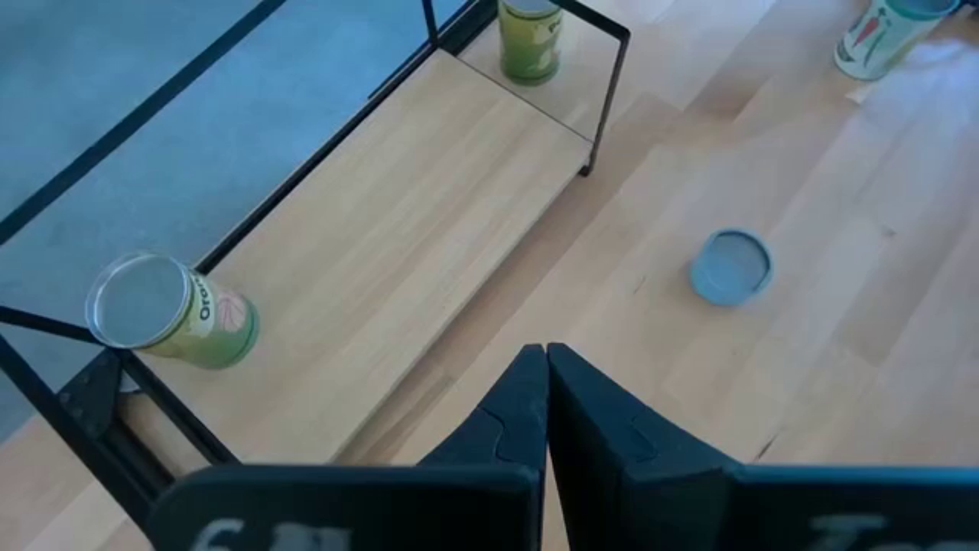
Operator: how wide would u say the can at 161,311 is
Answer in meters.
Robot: About 0.063 meters across.
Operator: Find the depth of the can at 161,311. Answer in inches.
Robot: Estimated at 12.9 inches.
